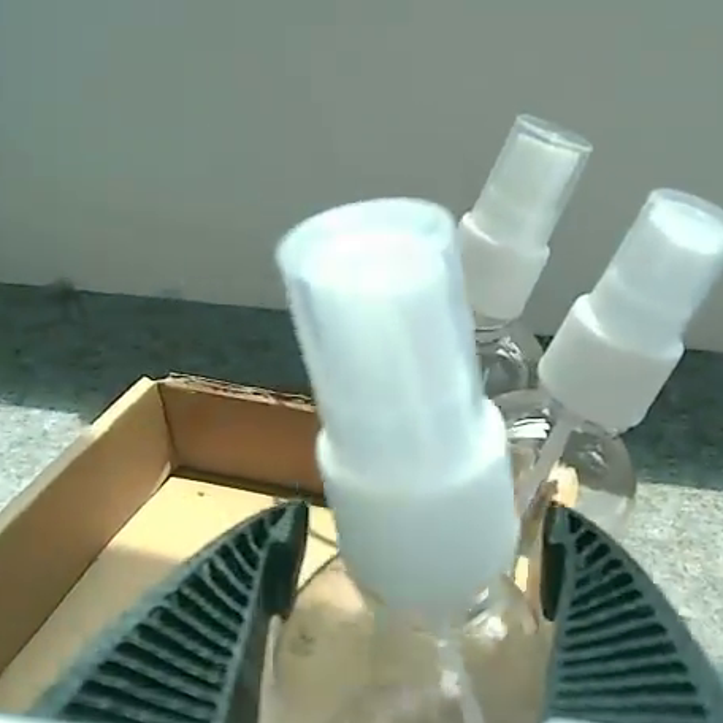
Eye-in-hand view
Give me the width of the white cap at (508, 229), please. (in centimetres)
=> 1.8 centimetres
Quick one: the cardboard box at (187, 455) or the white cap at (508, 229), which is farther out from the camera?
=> The cardboard box
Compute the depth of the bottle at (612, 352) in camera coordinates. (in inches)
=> 5.0 inches
